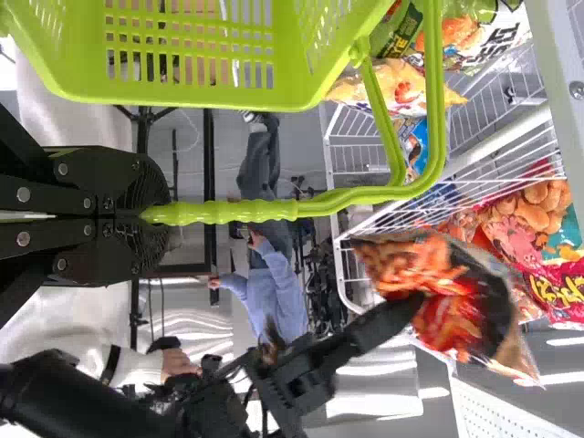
<question>Depth estimate for the basket @ (273, 96), please. I need it in millimetres.</question>
<answer>342 mm</answer>
